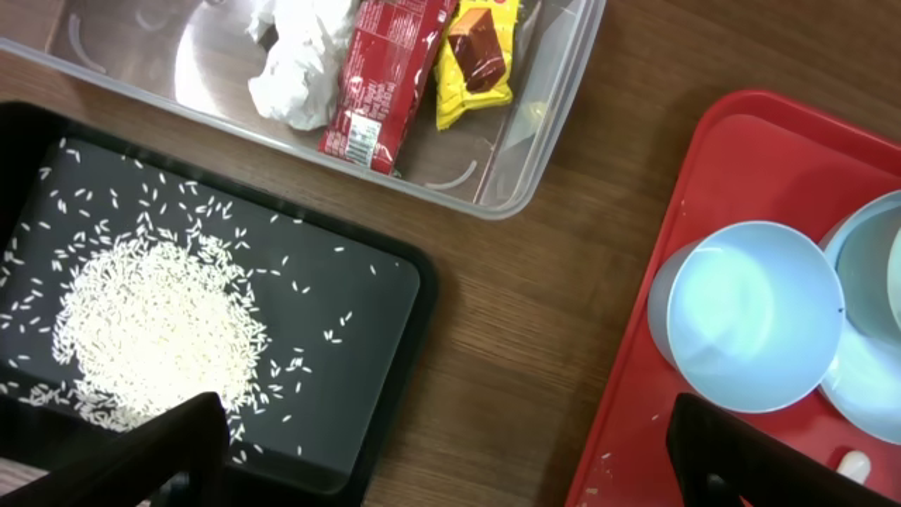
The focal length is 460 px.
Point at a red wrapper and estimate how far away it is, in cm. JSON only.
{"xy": [383, 78], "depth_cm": 26.0}
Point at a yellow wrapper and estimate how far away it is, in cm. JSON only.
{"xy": [476, 57], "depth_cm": 26.6}
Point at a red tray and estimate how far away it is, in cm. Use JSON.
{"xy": [732, 155], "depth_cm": 32.6}
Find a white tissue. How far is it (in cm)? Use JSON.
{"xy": [294, 57], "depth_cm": 24.4}
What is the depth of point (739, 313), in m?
0.324
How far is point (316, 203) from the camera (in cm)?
29.8
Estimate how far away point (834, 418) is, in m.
0.337
